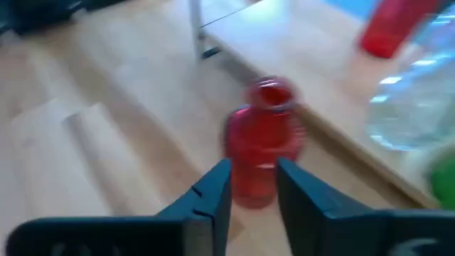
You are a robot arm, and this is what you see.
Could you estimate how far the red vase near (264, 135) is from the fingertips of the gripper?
approximately 2.8cm
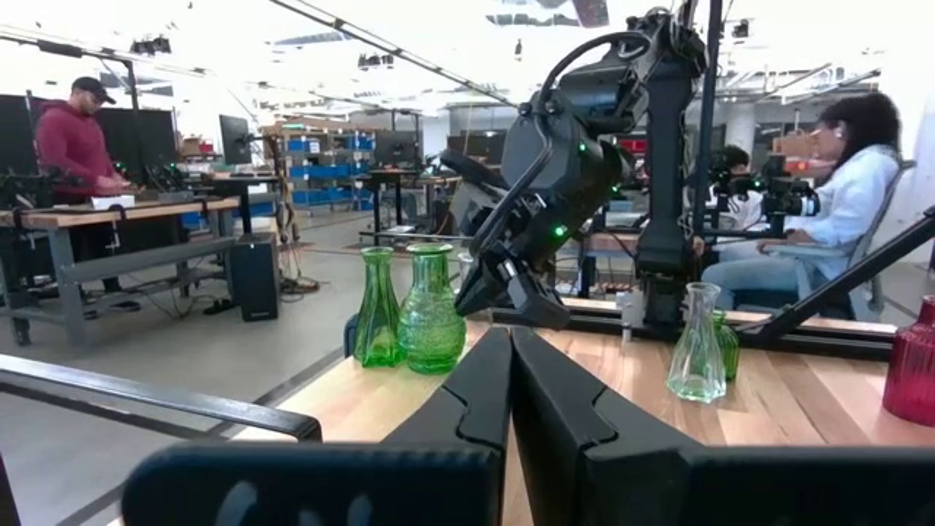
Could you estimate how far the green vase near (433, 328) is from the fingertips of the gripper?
approximately 39.8cm
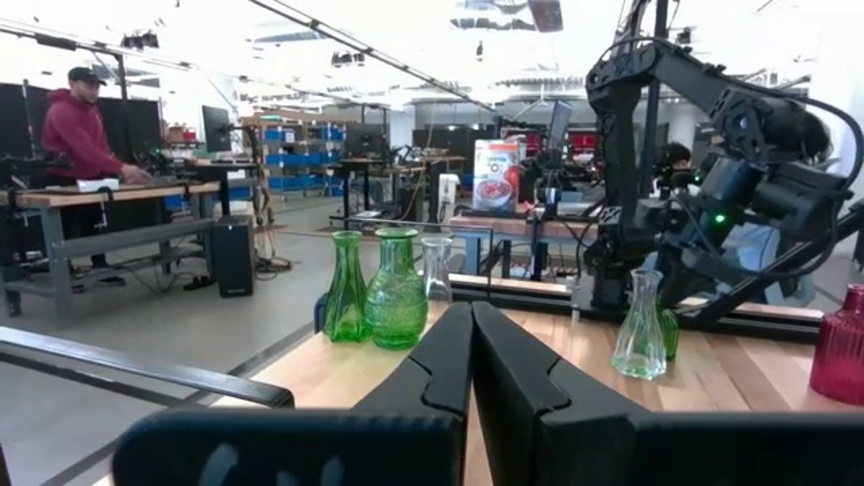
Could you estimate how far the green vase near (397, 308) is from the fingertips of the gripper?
approximately 40.0cm
